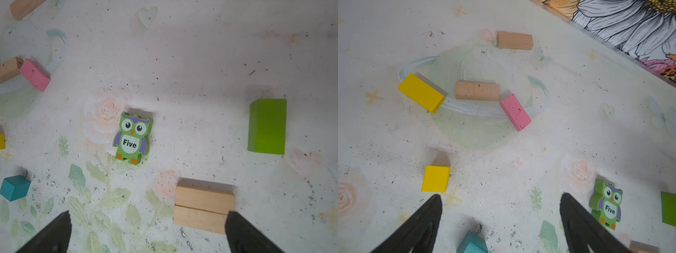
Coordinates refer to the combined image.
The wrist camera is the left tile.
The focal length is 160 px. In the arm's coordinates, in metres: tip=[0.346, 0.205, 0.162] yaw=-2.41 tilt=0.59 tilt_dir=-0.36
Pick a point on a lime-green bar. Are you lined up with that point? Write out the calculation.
Lime-green bar: pixel (266, 126)
Where the gripper would land: (175, 171)
Offset right in the image ~ 0.109 m
Offset up in the image ~ 0.058 m
Image right, in the arm's axes = (cos(yaw), sin(yaw)) = (cos(-2.41), sin(-2.41)) = (-0.744, -0.668)
Image up, in the arm's axes = (-sin(yaw), cos(yaw)) = (0.668, -0.744)
Move = offset right * image right + offset up * image up = 0.109 * (-0.744, -0.668) + 0.058 * (0.668, -0.744) = (-0.042, -0.116) m
Goal = tip + move = (0.346, 0.205) + (-0.042, -0.116) = (0.304, 0.089) m
Distance to move = sqrt((-0.042)**2 + (-0.116)**2) = 0.123 m
Lined up (within 0.02 m)? 0.123 >= 0.02, so no
